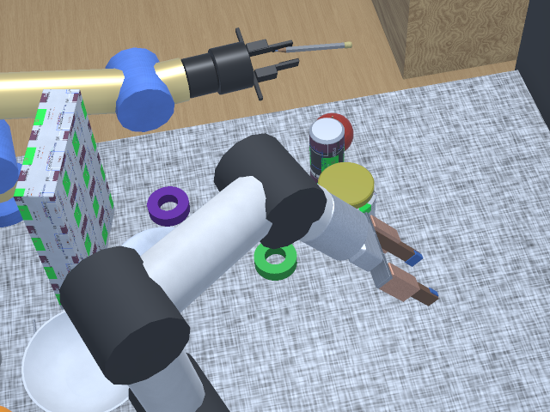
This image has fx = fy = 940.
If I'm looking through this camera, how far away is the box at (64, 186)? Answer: About 1.21 meters.
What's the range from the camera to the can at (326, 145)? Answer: About 1.39 meters.
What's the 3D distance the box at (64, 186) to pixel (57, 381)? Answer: About 0.29 meters.
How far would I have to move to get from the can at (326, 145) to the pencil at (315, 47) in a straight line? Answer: About 0.18 meters.
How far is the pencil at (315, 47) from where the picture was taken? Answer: About 1.47 meters.
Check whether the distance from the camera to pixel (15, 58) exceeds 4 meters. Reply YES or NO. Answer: NO.
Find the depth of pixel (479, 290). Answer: About 1.37 meters.
